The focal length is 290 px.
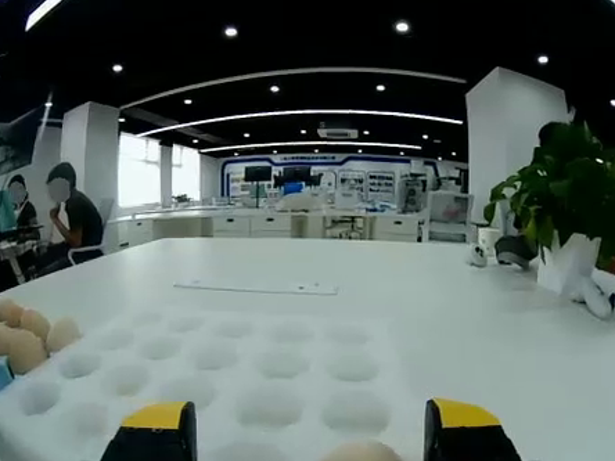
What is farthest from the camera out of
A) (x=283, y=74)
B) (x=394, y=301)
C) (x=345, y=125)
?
(x=345, y=125)

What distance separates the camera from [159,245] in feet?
3.09

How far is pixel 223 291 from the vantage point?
1.513ft

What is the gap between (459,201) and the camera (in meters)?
2.71

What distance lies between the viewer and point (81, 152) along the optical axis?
317.9 cm

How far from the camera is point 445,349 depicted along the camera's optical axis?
262 millimetres

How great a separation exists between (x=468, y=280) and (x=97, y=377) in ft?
1.97

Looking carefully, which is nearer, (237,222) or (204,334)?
(204,334)

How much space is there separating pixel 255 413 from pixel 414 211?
331.2cm

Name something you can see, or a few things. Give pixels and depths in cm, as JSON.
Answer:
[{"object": "white tray", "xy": [277, 382], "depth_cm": 17.7}]

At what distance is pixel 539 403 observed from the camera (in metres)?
0.15

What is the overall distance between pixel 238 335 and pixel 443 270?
50.5 cm

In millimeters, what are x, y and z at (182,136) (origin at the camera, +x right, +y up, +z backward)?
(-2718, 2135, -5789)

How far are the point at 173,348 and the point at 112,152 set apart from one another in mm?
4874

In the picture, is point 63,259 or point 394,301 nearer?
point 394,301

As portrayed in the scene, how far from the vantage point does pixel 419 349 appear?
266 mm

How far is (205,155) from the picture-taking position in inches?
242.80

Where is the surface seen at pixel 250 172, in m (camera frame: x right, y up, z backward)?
(-1.168, 1.208, -5.853)
